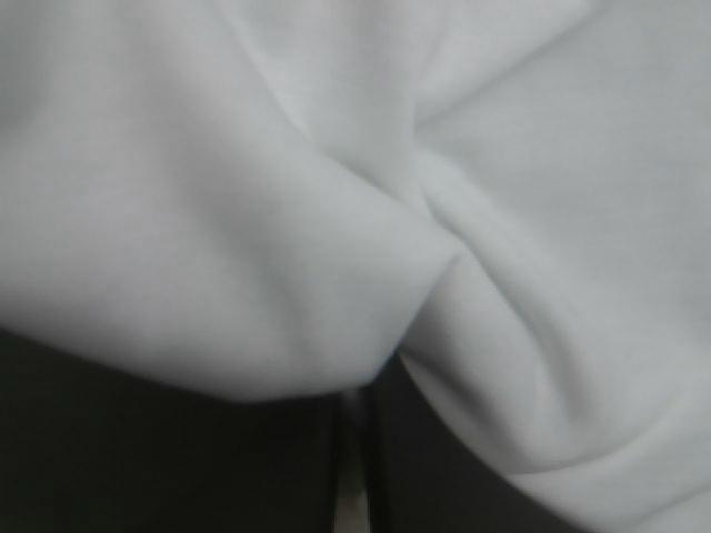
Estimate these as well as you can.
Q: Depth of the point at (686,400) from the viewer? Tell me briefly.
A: Roughly 12.3 centimeters.
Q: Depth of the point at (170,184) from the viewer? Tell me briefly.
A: Roughly 9.1 centimeters.
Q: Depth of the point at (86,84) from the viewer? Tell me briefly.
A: Roughly 8.5 centimeters.
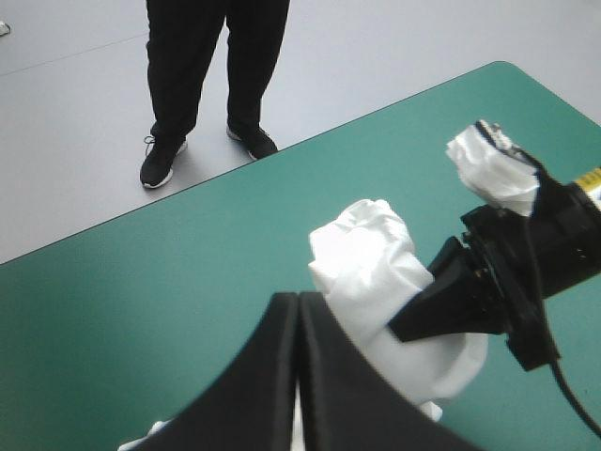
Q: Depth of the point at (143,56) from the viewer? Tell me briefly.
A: Roughly 202.4 centimeters.
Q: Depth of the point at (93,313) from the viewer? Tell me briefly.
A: Roughly 54.2 centimeters.
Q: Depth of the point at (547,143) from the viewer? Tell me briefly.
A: Roughly 72.4 centimeters.
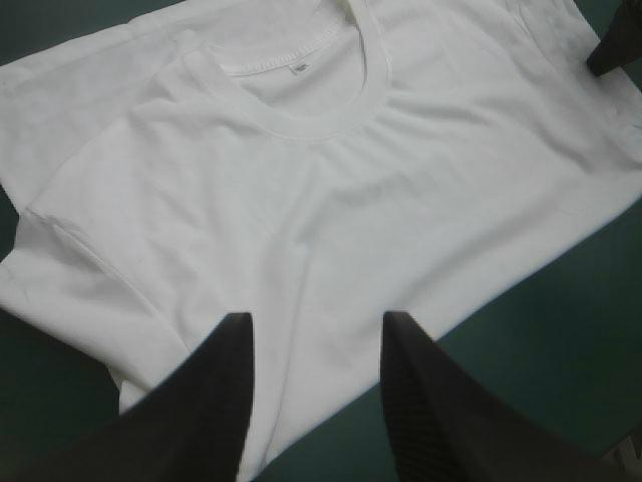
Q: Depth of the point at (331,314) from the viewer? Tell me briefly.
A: Roughly 37.7 centimeters.
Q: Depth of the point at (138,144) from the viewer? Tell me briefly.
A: Roughly 38.7 centimeters.
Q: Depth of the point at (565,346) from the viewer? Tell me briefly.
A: Roughly 41.2 centimeters.
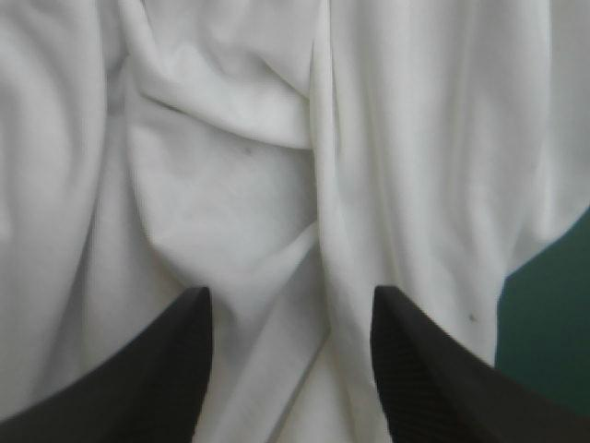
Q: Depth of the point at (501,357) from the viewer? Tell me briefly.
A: Roughly 17.5 centimeters.
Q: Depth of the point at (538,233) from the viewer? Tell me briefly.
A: Roughly 17.0 centimeters.
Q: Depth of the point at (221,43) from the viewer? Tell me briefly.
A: Roughly 16.1 centimeters.
